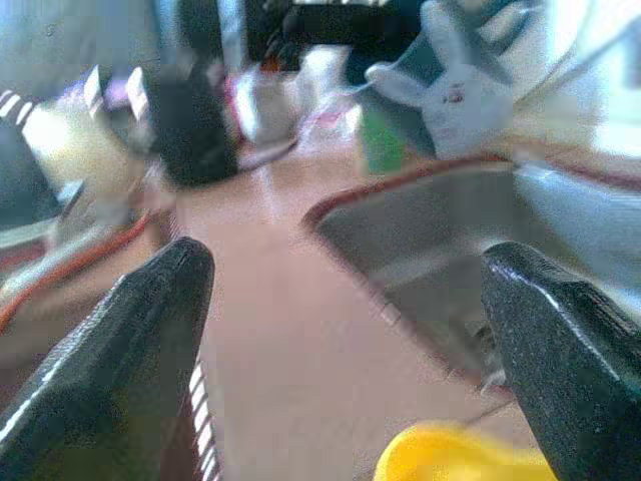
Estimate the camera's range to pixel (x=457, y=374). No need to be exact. 25 cm
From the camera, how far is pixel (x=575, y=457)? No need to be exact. 7 cm
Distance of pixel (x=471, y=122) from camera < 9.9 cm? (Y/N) N
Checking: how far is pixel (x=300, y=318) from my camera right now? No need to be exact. 33 cm
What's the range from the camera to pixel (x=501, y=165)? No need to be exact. 57 cm
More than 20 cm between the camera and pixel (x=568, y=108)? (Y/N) Y
